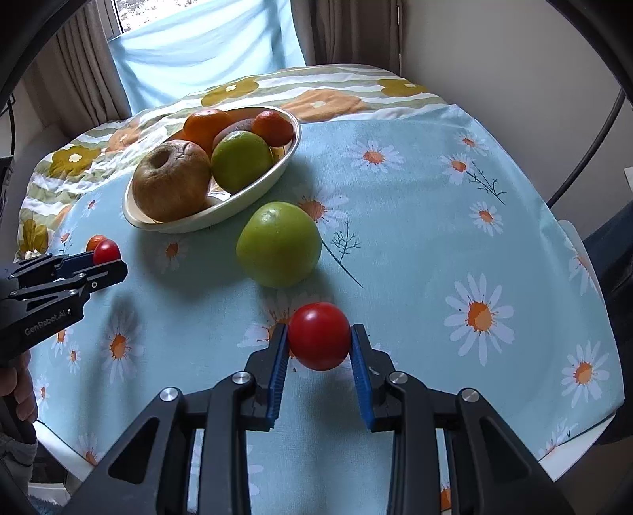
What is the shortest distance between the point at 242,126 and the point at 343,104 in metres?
0.581

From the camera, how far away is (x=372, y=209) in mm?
193

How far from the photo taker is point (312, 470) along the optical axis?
10.7 cm

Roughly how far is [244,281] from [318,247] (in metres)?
0.063

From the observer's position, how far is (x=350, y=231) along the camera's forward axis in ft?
0.604

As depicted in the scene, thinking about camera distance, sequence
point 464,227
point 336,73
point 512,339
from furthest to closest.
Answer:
1. point 336,73
2. point 464,227
3. point 512,339

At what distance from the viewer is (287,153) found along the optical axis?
183mm

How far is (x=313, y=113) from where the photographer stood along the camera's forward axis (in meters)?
0.601

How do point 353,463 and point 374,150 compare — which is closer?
point 353,463

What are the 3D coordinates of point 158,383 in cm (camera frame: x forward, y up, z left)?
(13.6, -8.3, 11.7)

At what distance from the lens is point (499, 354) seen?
127 millimetres

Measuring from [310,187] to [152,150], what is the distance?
0.485 ft

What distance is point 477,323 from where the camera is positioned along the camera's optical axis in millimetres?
141

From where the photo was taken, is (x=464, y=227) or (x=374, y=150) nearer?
(x=464, y=227)

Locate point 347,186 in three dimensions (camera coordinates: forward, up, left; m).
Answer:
(0.207, 0.075, -0.027)

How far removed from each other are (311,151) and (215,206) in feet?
0.431

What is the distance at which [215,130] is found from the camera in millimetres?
215
